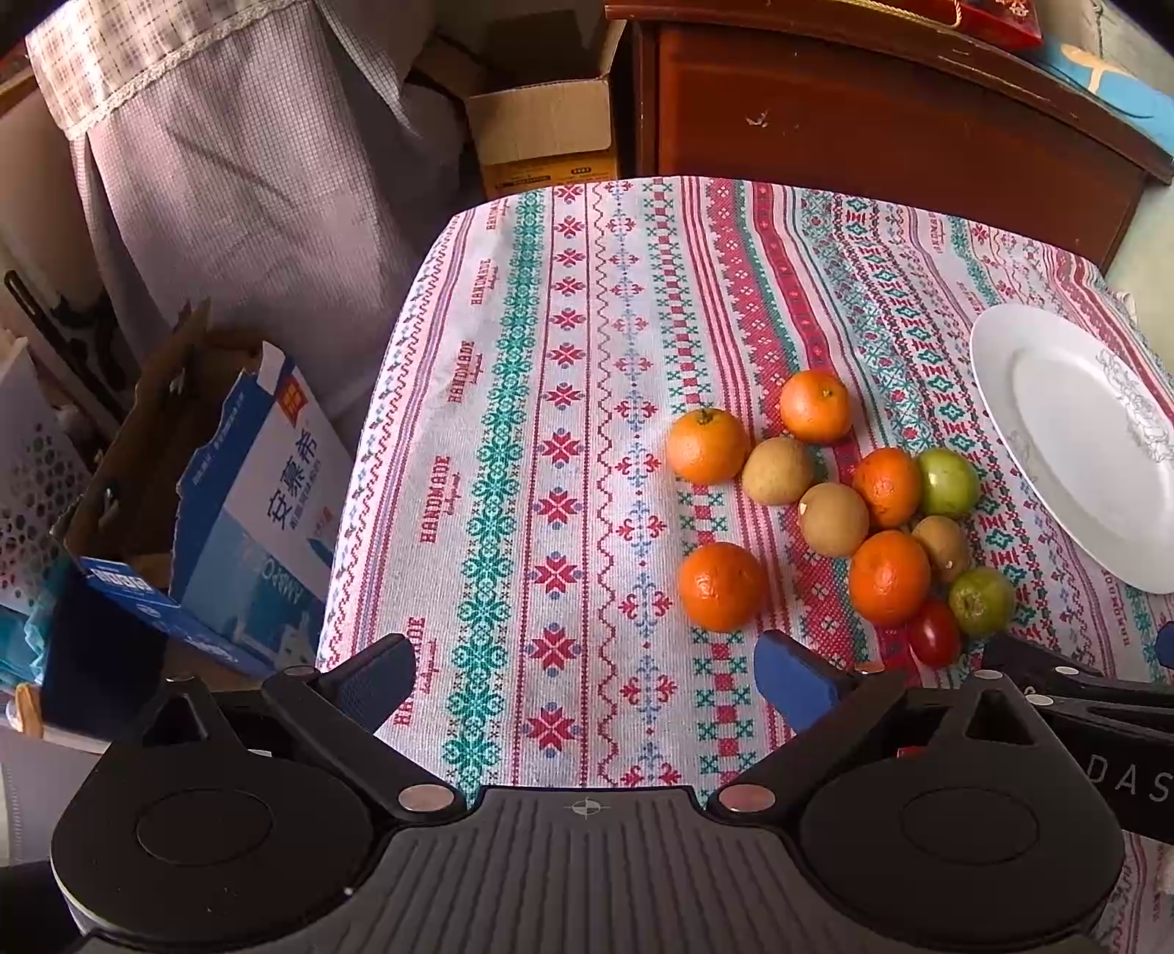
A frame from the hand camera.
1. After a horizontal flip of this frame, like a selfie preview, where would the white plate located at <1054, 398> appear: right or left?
Left.
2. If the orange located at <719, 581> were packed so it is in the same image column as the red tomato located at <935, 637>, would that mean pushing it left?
No.
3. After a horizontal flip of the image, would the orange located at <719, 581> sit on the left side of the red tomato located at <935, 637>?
No.
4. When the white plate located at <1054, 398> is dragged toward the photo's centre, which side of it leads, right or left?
Left.
